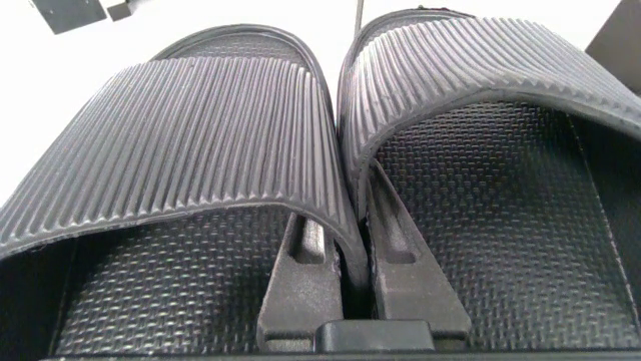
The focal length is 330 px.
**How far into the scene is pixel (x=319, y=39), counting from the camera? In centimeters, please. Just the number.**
79.4

